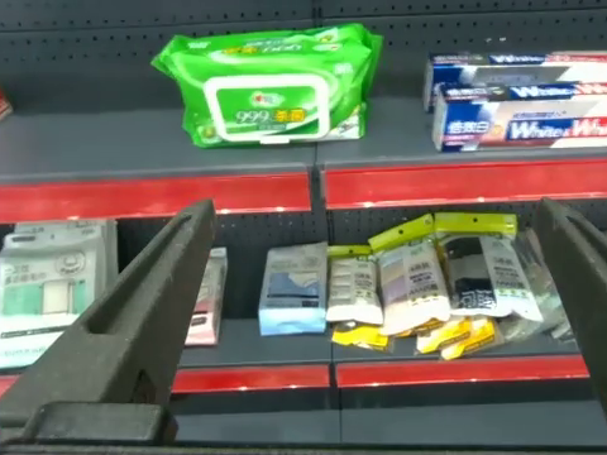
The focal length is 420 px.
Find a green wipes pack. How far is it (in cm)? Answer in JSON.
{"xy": [269, 86], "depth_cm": 39.2}
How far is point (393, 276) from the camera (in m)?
0.801
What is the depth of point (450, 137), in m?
0.417
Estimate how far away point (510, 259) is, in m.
0.757
